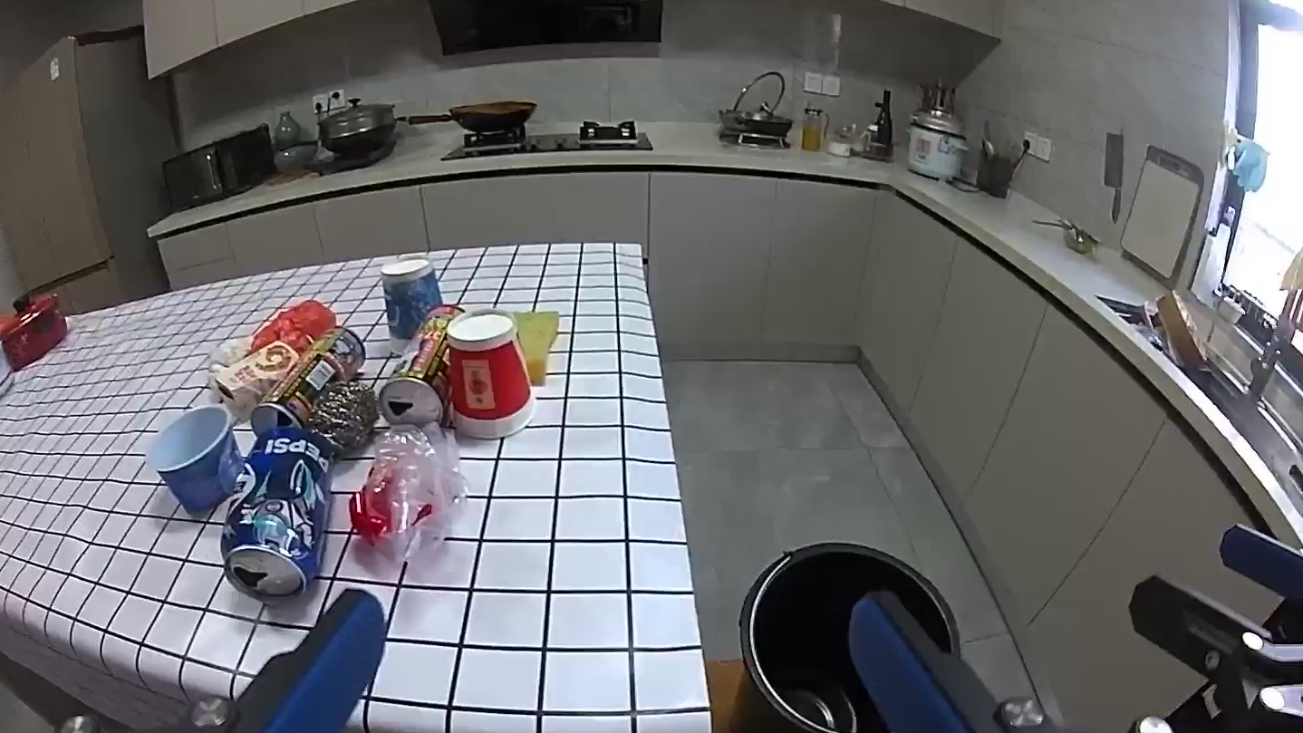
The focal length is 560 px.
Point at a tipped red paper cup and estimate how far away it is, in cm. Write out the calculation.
Position in the image: (488, 376)
Opposite edges: (482, 311), (495, 438)
Size in pixels = √((495 − 482)² + (438 − 311)²) = 128 px
Actual size ≈ 9.7 cm
Depth = focal length × actual size ÷ size in pixels = 560 × 9.7 ÷ 128 = 42.4 cm
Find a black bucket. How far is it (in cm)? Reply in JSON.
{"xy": [787, 725], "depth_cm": 43.9}
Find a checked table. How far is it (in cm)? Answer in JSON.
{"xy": [538, 589], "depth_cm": 30.8}
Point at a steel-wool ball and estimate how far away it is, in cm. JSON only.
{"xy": [348, 408], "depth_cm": 38.6}
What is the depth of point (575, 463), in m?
0.395
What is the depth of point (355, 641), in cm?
9.4
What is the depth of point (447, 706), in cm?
24.8
